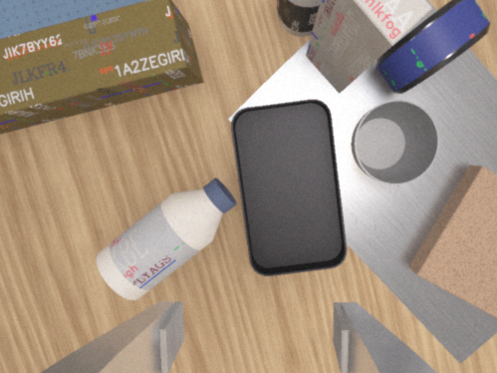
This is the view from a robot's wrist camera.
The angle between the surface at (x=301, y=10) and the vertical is 0 degrees.
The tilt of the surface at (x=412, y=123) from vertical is 12 degrees.
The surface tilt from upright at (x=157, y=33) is 90 degrees.
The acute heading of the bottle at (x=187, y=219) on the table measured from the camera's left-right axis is 39 degrees.
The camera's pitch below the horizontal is 83 degrees.
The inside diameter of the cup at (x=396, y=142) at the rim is 0.06 m.
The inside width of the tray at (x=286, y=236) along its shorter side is 0.09 m.
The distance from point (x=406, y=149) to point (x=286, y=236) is 0.14 m.
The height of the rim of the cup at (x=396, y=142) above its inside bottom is 0.06 m.
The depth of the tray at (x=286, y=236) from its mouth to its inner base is 0.02 m.
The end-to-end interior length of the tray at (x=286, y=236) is 0.15 m.
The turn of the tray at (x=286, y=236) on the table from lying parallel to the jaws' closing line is 83 degrees.
